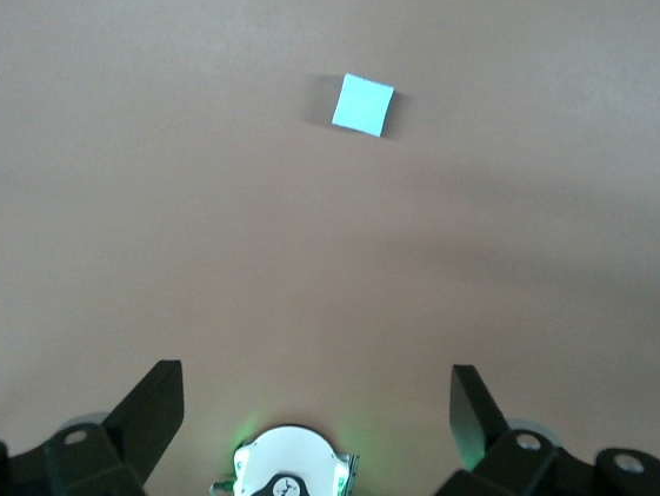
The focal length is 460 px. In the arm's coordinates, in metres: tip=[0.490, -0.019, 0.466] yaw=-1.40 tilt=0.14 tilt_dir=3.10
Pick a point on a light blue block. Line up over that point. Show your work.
Light blue block: pixel (364, 98)
Where the gripper would land: (348, 185)
Gap right in the image ≈ 0.022 m
Gap up in the image ≈ 0.113 m
Image right, in the arm's axes = (cos(yaw), sin(yaw)) = (cos(-1.40), sin(-1.40)) = (0.170, -0.985)
Image up, in the arm's axes = (-sin(yaw), cos(yaw)) = (0.985, 0.170)
Move = gap right * image right + gap up * image up = 0.022 * (0.170, -0.985) + 0.113 * (0.985, 0.170) = (0.115, -0.002) m
Target = tip + move = (0.490, -0.019) + (0.115, -0.002) = (0.605, -0.021) m
Length of the move = sqrt(0.115^2 + (-0.002)^2) = 0.115 m
Lined up before the move (within 0.02 m)? 0.115 >= 0.02, so no
